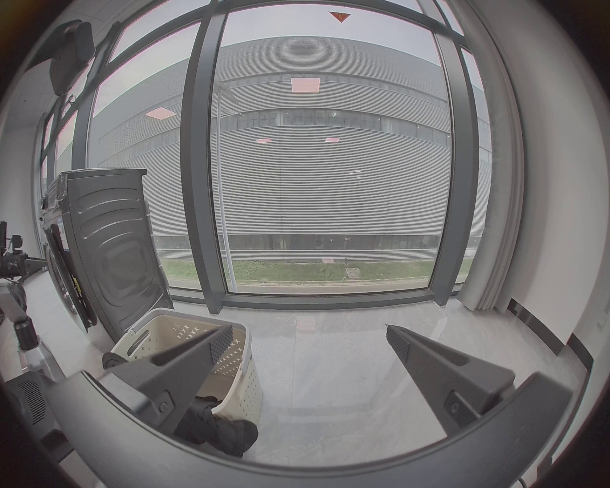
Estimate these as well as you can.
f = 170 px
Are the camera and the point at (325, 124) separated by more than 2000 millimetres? no
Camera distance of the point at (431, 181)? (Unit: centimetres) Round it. 80 centimetres
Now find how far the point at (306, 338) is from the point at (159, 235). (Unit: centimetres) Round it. 110 centimetres
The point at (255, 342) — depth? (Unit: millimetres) 714 millimetres
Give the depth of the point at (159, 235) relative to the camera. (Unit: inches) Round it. 34 inches
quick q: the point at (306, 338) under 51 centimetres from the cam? no
